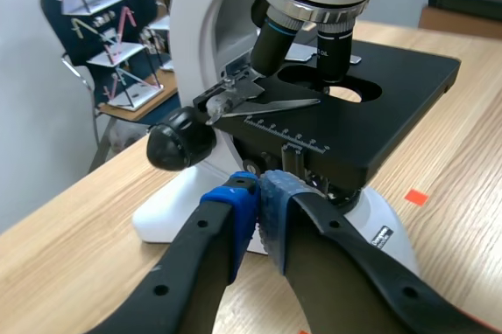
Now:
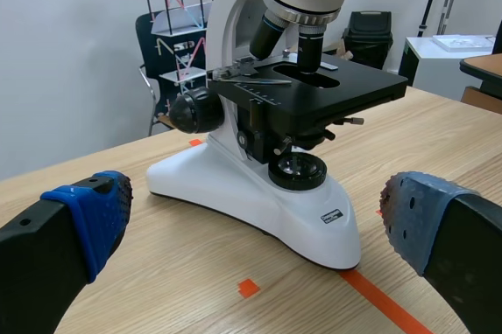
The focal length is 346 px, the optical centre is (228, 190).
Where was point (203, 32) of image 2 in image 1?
[126, 1]
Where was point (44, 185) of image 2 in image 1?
[5, 262]
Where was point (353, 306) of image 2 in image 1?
hidden
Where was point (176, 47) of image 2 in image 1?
[95, 22]
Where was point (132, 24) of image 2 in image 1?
[36, 6]
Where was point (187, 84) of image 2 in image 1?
[122, 64]
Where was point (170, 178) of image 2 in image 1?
[166, 224]
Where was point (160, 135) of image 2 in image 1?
[124, 153]
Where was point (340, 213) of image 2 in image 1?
[389, 230]
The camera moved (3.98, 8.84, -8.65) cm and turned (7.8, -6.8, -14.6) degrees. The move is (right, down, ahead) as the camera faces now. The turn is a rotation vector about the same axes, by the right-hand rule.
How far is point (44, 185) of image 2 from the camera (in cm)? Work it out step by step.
Match in image 1: (5, 262)
Lens distortion: small
Corrected for the turn = (5, 262) rotated by (-7.8, 6.8, 14.6) degrees = (38, 254)
Parallax in y = 254 − 185 = 69 px
Pixels from centre = 254 − 190 = 64 px
Depth = (focal length × move down − pixels from centre × move ahead) ÷ parallax = (346 × 8.84 − 64 × (-8.65)) ÷ 69 = (3058.64 − (-553.6)) ÷ 69 = 3612.24 ÷ 69 = 52.4 cm
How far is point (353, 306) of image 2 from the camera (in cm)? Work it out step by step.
Match in image 1: hidden, so can't triangulate
Depth ≈ 33.1 cm
